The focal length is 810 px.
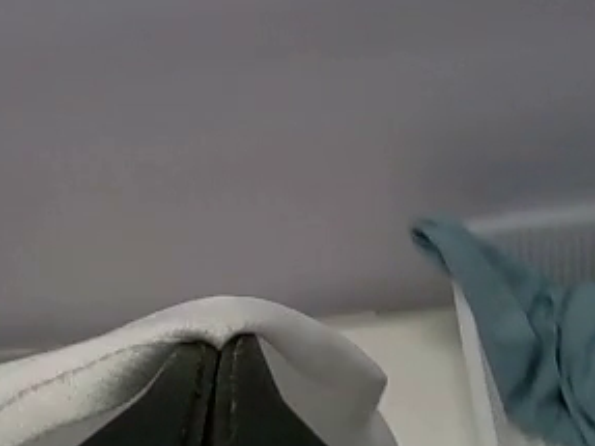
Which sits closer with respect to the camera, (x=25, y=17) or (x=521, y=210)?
(x=25, y=17)

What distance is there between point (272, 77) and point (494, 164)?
237mm

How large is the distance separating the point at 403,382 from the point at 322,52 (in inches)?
13.16

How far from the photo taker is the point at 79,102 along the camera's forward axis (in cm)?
74.1

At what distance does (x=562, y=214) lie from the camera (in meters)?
0.82

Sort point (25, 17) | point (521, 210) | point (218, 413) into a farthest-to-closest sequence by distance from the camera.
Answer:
1. point (521, 210)
2. point (25, 17)
3. point (218, 413)

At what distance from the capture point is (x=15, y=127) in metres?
0.76

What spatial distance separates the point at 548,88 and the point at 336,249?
26.6 centimetres

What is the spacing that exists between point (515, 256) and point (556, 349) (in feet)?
0.40

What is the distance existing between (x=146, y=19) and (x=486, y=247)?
37.6 centimetres

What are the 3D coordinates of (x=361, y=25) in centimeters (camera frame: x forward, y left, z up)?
(70.4, -5.4, 16.7)

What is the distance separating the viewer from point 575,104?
763 mm

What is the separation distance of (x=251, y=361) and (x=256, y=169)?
0.68m

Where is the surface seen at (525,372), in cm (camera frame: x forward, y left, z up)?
(74.5, -20.7, -13.6)

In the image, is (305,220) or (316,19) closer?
(316,19)

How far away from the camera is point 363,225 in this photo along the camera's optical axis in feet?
2.78

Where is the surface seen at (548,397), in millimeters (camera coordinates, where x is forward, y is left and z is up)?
(742, -227, -159)

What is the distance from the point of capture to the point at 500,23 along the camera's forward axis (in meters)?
0.71

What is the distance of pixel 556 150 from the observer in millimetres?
795

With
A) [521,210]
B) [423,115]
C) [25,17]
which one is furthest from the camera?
[521,210]

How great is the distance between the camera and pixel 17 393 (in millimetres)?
154

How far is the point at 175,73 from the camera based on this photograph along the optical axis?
0.73 metres

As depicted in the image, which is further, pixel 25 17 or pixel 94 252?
pixel 94 252
